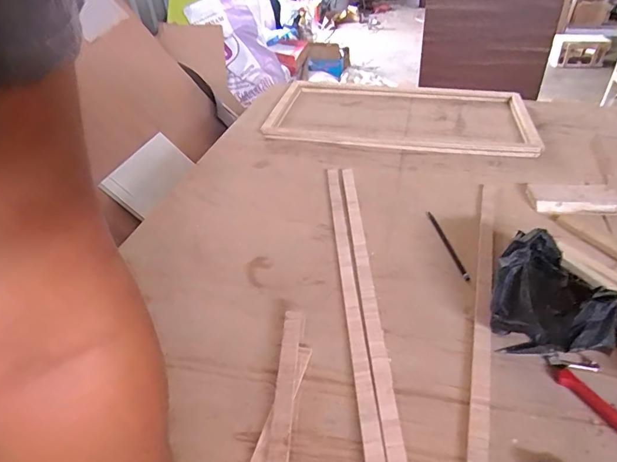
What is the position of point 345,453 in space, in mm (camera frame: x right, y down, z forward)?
(40, 235, 440)

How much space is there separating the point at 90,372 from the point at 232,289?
435 millimetres

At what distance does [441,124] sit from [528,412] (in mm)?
718

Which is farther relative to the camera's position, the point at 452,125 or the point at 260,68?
the point at 260,68

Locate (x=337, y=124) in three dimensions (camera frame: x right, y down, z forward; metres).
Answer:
(0.072, -0.260, 1.020)

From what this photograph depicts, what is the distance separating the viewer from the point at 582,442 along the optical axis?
1.375 feet

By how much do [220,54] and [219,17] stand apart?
0.17 meters

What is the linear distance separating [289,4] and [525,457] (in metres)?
2.65

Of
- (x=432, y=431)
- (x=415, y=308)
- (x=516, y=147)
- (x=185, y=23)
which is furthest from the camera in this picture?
(x=185, y=23)

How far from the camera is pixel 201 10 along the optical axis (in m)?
2.07

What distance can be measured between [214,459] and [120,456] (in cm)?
25.5

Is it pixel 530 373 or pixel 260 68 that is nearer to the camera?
pixel 530 373

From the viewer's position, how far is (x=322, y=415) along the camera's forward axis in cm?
47.4

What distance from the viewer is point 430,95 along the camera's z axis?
1120 millimetres

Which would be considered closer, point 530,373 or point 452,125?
point 530,373

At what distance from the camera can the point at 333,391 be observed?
0.49 m

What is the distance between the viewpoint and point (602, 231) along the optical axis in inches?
25.87

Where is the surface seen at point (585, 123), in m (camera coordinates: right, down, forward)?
(0.664, -0.259, 0.948)

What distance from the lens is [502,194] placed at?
2.572 ft

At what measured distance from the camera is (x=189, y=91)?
1838 millimetres

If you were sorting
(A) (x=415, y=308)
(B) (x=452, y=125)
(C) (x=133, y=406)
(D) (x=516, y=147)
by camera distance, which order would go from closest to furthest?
1. (C) (x=133, y=406)
2. (A) (x=415, y=308)
3. (D) (x=516, y=147)
4. (B) (x=452, y=125)

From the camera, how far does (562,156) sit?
0.85m

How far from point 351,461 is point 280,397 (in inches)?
4.04
